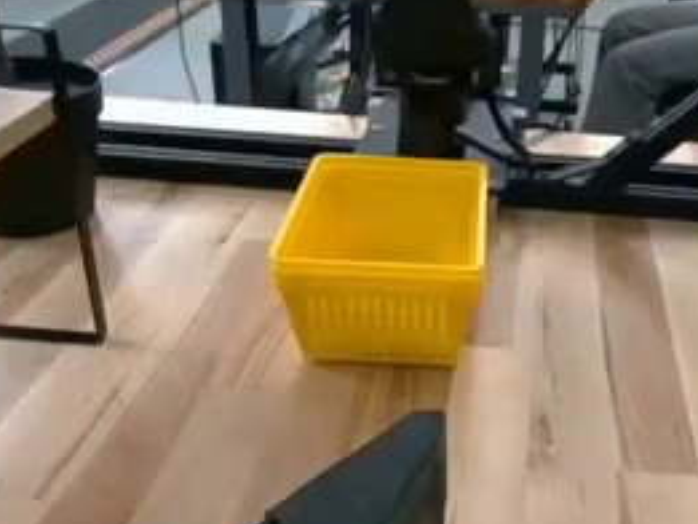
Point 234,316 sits 57.0 centimetres from the camera.
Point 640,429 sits 45.2 centimetres from the camera.
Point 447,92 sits 68.1 centimetres from the camera.
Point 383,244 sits 60.7 centimetres from the camera.
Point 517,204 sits 71.2 centimetres from the camera.
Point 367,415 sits 47.4 centimetres from the camera.
